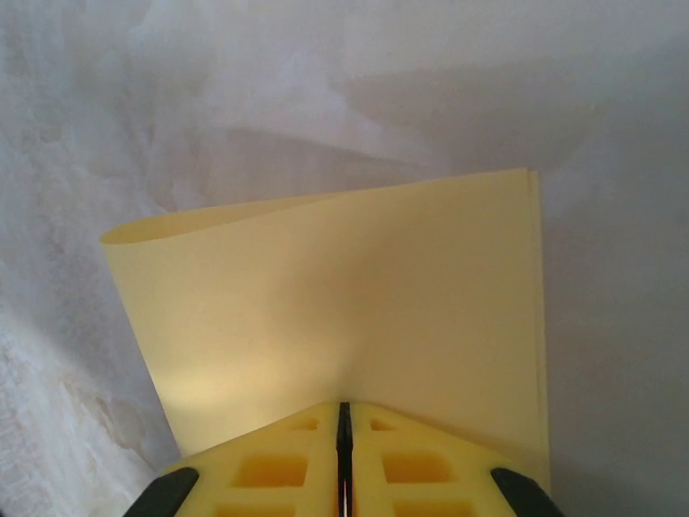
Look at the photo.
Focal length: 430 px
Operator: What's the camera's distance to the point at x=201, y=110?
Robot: about 10.1 cm
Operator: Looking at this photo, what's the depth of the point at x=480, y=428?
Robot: about 7.7 cm
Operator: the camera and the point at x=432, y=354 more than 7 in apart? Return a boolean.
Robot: false
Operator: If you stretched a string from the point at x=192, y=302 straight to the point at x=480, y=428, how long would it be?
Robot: about 7.6 cm
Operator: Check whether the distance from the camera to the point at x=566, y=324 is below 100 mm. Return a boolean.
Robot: true
